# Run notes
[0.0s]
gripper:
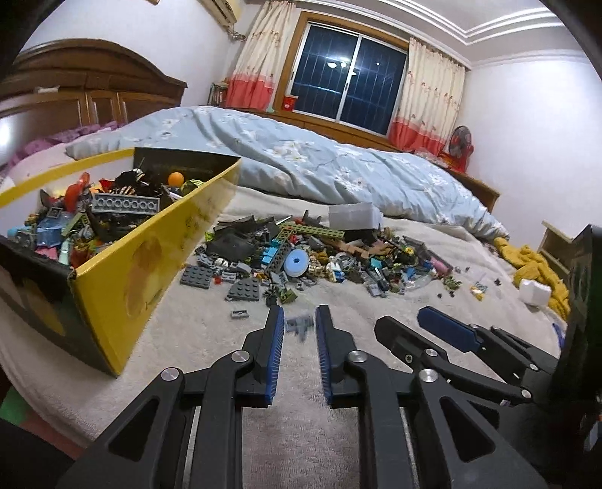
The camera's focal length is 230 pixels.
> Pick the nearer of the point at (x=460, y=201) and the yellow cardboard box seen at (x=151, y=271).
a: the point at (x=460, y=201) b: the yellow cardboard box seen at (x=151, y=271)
b: the yellow cardboard box seen at (x=151, y=271)
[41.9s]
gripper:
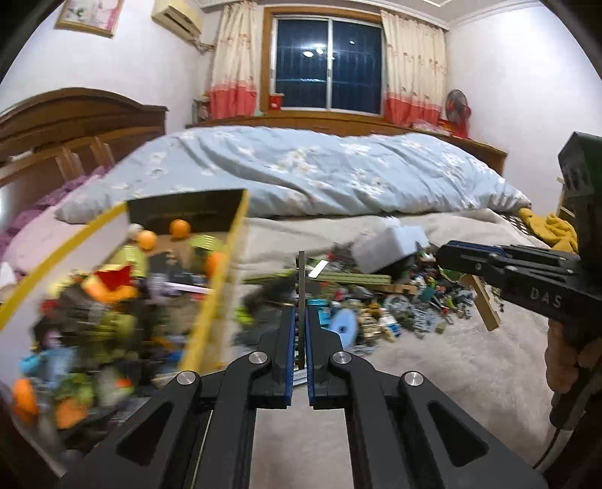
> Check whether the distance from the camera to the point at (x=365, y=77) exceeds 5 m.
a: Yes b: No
b: No
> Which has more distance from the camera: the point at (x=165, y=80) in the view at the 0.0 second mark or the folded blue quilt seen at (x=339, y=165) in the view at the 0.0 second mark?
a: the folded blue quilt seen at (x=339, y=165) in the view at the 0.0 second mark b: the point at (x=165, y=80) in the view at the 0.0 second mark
b: the point at (x=165, y=80) in the view at the 0.0 second mark
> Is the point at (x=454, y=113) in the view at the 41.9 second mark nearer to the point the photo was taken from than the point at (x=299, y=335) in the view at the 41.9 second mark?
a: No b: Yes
a: No
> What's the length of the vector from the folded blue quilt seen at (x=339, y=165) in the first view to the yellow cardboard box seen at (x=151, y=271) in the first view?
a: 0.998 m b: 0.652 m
b: 0.652 m
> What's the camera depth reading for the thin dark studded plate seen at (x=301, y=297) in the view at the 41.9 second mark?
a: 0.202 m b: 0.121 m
b: 0.121 m
